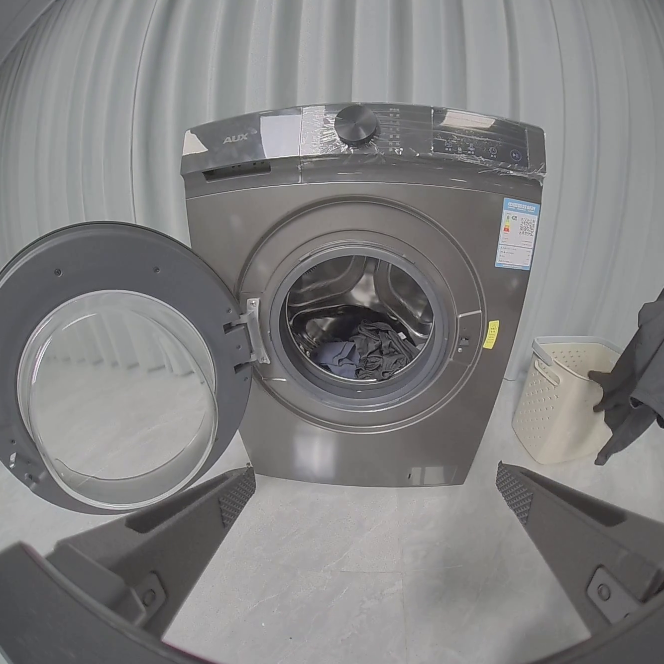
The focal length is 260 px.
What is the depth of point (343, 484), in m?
0.640
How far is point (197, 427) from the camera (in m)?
0.374
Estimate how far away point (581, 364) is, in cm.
80.3
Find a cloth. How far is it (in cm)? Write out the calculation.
Position in the image: (386, 352)
Endpoints: (359, 352), (412, 343)
Size in pixels = √((412 - 359)² + (352 - 343)²) = 54 px
Real size ≈ 14.0 cm
Distance from the camera = focal length · real size / size in pixels = 260 · 14.0 / 54 = 67.4 cm
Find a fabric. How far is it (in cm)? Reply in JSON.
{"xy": [339, 357], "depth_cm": 62.5}
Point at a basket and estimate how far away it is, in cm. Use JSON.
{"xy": [558, 426], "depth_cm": 61.7}
